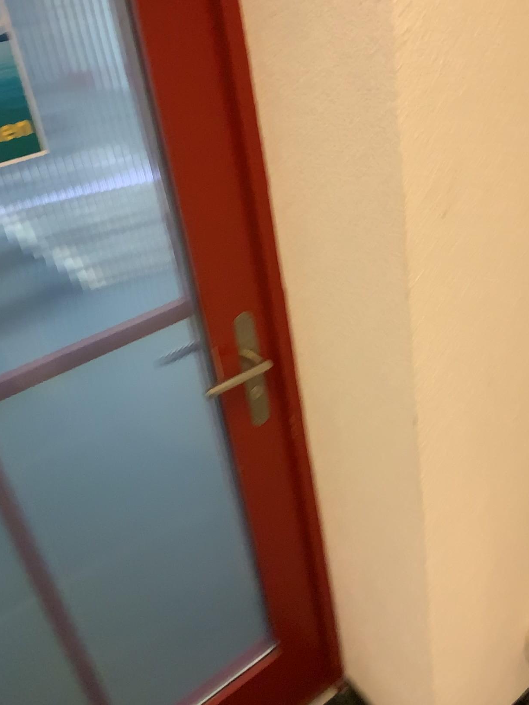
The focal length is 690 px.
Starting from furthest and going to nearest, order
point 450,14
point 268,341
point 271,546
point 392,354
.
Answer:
1. point 271,546
2. point 268,341
3. point 392,354
4. point 450,14

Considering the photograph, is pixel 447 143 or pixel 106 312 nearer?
pixel 447 143

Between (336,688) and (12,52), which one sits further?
(336,688)

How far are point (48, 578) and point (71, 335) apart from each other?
459mm

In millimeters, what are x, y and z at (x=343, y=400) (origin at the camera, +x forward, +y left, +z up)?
(1130, -129, -77)

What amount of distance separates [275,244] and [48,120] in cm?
39

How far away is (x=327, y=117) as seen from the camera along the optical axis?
0.86 meters

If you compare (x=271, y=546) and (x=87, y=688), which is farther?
(x=271, y=546)

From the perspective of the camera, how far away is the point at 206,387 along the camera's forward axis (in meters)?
1.18

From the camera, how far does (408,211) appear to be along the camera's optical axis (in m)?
0.82

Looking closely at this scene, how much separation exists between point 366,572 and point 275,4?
100 cm

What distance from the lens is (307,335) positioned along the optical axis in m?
1.14

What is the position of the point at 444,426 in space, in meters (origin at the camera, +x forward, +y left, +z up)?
(1.04, -0.27, -0.11)

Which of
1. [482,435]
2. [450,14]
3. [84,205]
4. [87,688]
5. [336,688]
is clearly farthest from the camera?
[84,205]

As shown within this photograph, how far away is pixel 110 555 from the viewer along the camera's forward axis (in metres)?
1.23

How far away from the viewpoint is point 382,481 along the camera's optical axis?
1.13 m

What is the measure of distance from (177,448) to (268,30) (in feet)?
2.35

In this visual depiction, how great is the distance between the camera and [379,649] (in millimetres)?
1439

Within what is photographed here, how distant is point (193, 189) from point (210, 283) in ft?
0.50

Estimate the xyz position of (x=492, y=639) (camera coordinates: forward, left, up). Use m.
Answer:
(1.41, -0.46, -0.58)

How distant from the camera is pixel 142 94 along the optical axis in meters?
0.97

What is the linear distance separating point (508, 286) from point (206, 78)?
0.53 m

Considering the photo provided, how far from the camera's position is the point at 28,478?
1.10 meters
